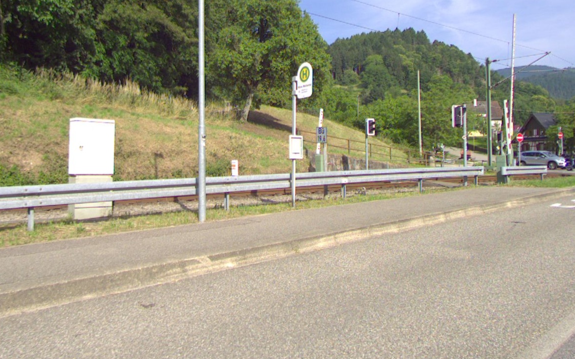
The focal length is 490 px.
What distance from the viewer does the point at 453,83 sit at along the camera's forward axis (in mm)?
79788

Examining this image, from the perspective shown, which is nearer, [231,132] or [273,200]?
[273,200]

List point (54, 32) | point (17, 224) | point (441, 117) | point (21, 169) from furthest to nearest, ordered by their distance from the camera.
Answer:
1. point (441, 117)
2. point (54, 32)
3. point (21, 169)
4. point (17, 224)

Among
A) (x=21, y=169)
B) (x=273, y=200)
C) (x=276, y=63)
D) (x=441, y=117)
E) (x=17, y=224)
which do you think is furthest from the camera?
(x=441, y=117)

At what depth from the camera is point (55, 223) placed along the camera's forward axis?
760 cm

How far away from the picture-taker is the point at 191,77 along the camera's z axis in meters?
40.9

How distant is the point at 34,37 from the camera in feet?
81.0

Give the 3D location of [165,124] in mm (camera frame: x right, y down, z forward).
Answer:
(-5412, -2334, 21210)

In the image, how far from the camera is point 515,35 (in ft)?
131

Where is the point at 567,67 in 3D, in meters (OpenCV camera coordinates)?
(16.31, -6.44, 31.20)

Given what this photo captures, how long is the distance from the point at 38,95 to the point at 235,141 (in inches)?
352

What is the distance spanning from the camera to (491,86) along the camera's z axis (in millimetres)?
34473

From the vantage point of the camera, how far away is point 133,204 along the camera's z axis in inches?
452

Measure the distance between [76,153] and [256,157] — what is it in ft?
47.5

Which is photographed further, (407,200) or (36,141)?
(36,141)

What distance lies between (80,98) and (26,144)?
484cm

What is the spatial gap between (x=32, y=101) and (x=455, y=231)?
16.1 m

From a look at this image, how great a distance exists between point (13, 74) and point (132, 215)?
1724cm

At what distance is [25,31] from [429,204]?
2162 cm

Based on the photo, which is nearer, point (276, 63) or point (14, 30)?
point (14, 30)

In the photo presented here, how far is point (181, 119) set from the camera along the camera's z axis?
2349cm

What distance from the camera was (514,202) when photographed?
14.0 meters

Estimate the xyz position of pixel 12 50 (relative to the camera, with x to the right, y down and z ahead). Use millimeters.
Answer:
(-14040, -6319, 23075)
